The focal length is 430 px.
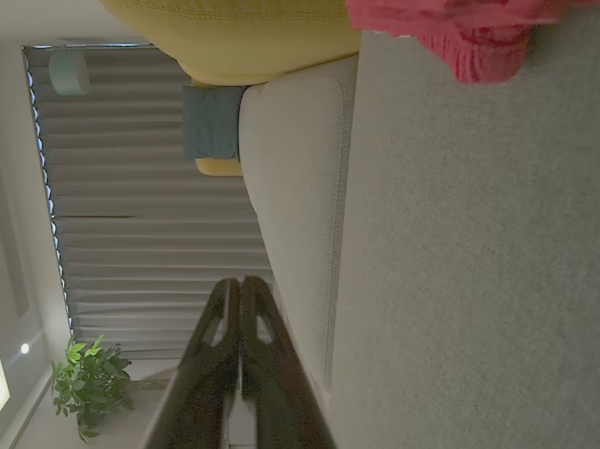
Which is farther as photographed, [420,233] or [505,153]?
[420,233]

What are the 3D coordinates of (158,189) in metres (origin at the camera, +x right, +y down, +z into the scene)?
(-1.283, -0.325, 3.761)

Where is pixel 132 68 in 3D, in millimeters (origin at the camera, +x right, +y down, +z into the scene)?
(-1386, -1300, 3464)

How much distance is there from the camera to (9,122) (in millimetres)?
3377

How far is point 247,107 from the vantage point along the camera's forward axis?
2054 mm

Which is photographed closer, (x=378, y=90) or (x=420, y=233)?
(x=420, y=233)

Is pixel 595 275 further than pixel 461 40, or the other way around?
pixel 461 40

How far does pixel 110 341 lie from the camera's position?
408.1 centimetres

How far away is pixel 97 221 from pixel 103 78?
1.245 meters

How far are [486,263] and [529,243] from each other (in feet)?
0.086

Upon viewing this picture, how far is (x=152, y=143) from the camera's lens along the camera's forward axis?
365.1cm

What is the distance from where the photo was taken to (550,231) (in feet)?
0.546

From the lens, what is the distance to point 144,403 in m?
3.556

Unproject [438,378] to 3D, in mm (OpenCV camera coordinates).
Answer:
(74, 83, 235)

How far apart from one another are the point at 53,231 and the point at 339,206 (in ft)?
12.640

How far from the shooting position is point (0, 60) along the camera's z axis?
3.245 meters

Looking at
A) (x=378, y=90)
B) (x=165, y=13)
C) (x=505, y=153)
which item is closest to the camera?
(x=505, y=153)

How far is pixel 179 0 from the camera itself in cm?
48.6

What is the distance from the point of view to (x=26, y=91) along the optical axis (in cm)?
334.5

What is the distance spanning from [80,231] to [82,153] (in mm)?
723

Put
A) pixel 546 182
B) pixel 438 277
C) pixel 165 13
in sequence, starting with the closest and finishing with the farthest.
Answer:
pixel 546 182, pixel 438 277, pixel 165 13

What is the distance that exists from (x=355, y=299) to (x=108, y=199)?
3803 mm

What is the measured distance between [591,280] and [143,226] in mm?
3993
